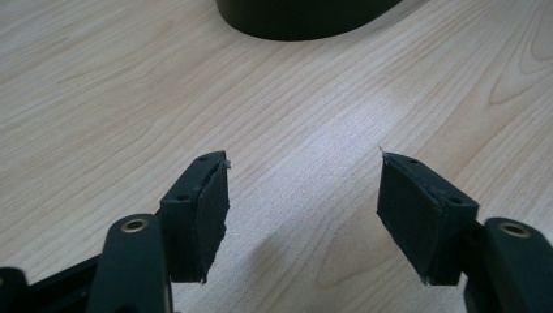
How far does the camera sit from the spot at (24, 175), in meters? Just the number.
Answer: 0.162
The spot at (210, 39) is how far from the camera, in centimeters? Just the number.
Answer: 21.1
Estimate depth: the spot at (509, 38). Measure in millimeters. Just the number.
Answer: 171
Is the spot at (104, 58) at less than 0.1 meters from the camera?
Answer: No.
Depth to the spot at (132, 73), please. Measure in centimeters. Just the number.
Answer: 20.1
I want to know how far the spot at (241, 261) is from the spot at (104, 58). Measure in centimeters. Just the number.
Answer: 19.4
